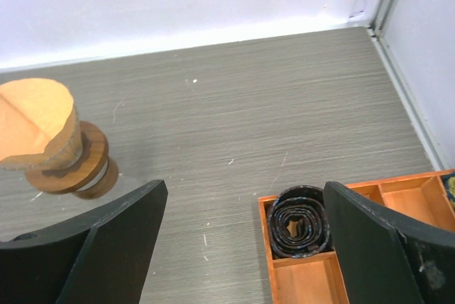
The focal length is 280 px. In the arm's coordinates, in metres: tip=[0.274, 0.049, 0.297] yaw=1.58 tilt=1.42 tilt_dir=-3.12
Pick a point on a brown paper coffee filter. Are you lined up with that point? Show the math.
Brown paper coffee filter: pixel (31, 134)
Where the gripper would land if it went straight down: (264, 269)
Offset right in the image ≈ -0.230 m
Offset up in the image ≈ 0.104 m
Image right, in the arm's axes = (cos(yaw), sin(yaw)) = (cos(1.58), sin(1.58)) = (-0.009, 1.000)
Image up, in the arm's axes = (-sin(yaw), cos(yaw)) = (-1.000, -0.009)
Move = offset right × image right + offset up × image up = -0.230 × (-0.009, 1.000) + 0.104 × (-1.000, -0.009) = (-0.102, -0.231) m
Goal = tip + move = (0.274, 0.049) + (-0.102, -0.231) = (0.172, -0.182) m
Length of the move = √((-0.102)² + (-0.231)²) = 0.253 m
Lined up (within 0.02 m)? 0.253 ≥ 0.02, so no
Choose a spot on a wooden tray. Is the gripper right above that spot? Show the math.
Wooden tray: pixel (306, 280)
Where the gripper would land if it went straight down: (264, 269)
Offset right in the image ≈ 0.059 m
Offset up in the image ≈ -0.015 m
Image right, in the arm's axes = (cos(yaw), sin(yaw)) = (cos(1.58), sin(1.58)) = (-0.009, 1.000)
Image up, in the arm's axes = (-sin(yaw), cos(yaw)) = (-1.000, -0.009)
Move = offset right × image right + offset up × image up = 0.059 × (-0.009, 1.000) + (-0.015) × (-1.000, -0.009) = (0.014, 0.059) m
Goal = tip + move = (0.274, 0.049) + (0.014, 0.059) = (0.288, 0.108) m
Length of the move = √(0.014² + 0.059²) = 0.061 m
Lined up (within 0.02 m)? 0.061 ≥ 0.02, so no
